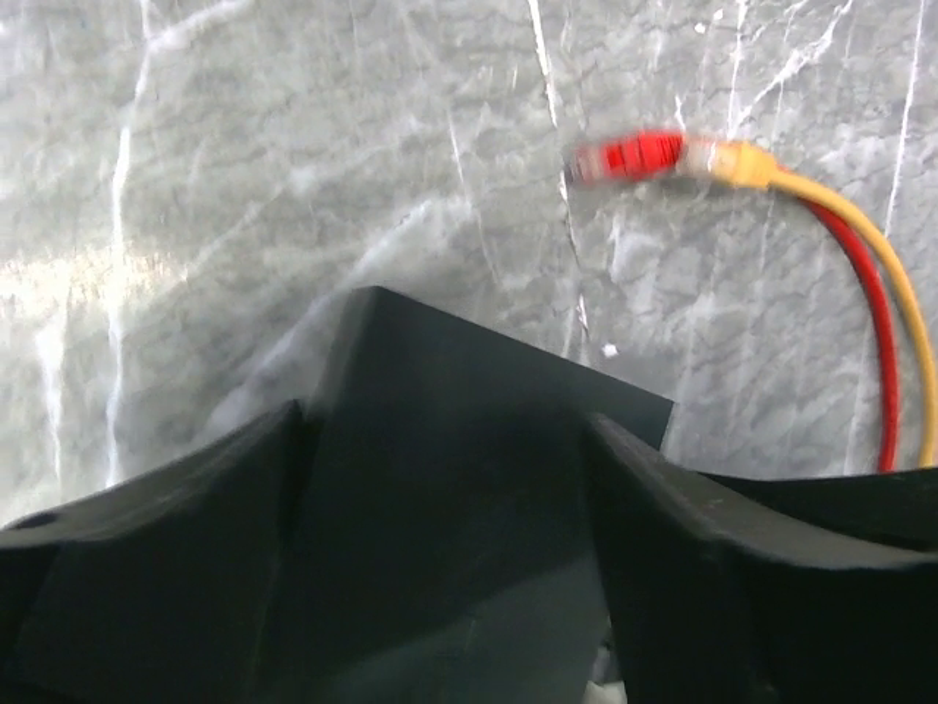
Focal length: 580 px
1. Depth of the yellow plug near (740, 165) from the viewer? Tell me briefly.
20.8 cm from the camera.
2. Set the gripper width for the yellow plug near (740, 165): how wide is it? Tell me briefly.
Around 1.5 cm, I'd say.
